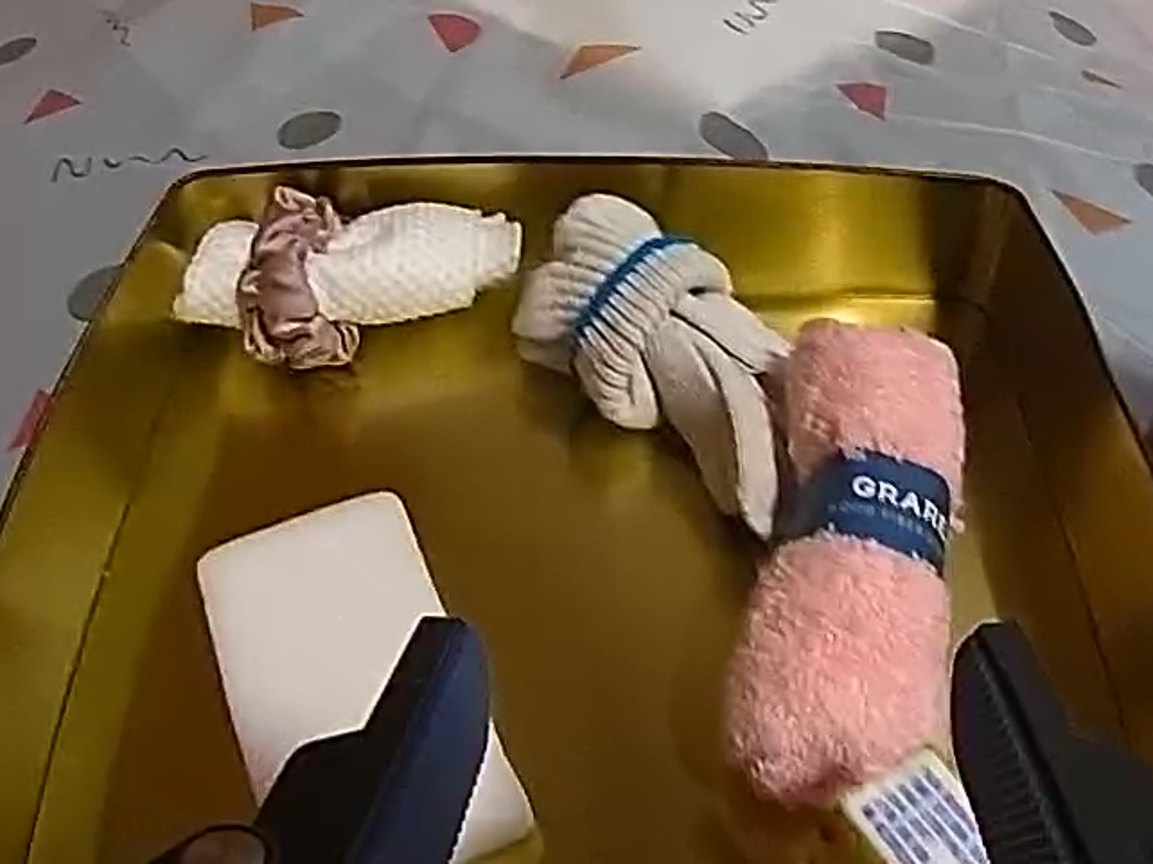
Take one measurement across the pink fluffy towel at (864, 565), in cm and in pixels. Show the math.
Physical size ≈ 4.1 cm
Edge pixels: (763, 559), (942, 571)
Apparent size = √((942 - 763)² + (571 - 559)²) = 179 px
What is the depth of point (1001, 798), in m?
0.095
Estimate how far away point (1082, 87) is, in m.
0.525
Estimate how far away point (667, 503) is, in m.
0.310
